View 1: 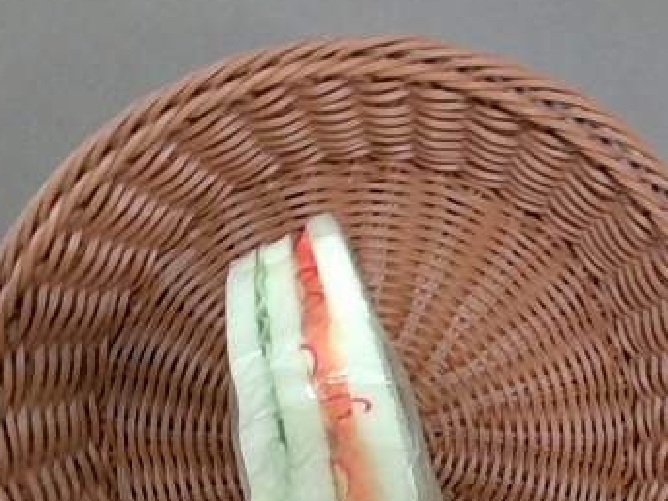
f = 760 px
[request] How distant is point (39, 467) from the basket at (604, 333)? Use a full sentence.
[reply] In the real scene, the basket at (604, 333) and point (39, 467) are separated by 0.227 m, point to point.
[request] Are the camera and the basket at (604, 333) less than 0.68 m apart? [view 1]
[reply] Yes
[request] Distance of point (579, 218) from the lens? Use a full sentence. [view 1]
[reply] Looking through the camera, point (579, 218) is about 0.285 m away.
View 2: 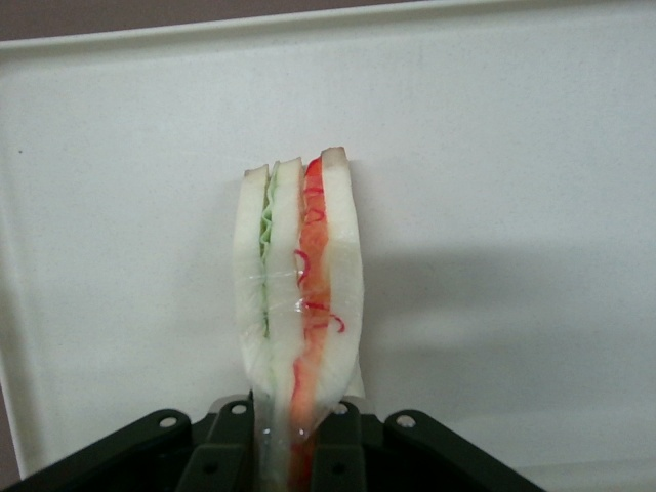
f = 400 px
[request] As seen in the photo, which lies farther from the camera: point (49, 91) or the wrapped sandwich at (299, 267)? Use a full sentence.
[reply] Comparing point (49, 91) with the wrapped sandwich at (299, 267), the object at greater depth is point (49, 91).
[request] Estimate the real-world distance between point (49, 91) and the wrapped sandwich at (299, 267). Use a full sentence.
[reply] A straight line from point (49, 91) to the wrapped sandwich at (299, 267) would be 0.165 m long.
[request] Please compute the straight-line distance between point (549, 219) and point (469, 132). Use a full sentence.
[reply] The distance separating point (549, 219) and point (469, 132) is roughly 0.062 m.
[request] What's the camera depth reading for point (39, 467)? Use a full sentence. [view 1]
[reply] The scene depth at point (39, 467) is 0.290 m.
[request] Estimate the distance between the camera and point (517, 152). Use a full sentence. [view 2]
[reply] The distance between the lens and point (517, 152) is 0.201 m.
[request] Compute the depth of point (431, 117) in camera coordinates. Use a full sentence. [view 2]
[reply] Along the camera's viewing axis, point (431, 117) is 0.198 m out.
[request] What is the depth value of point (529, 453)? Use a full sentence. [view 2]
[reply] Point (529, 453) has a depth from the camera of 0.222 m.
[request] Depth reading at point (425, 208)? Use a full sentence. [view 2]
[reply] The z-distance from the camera to point (425, 208) is 0.204 m.
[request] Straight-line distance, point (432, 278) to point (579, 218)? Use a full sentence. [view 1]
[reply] The distance of point (432, 278) from point (579, 218) is about 0.062 m.
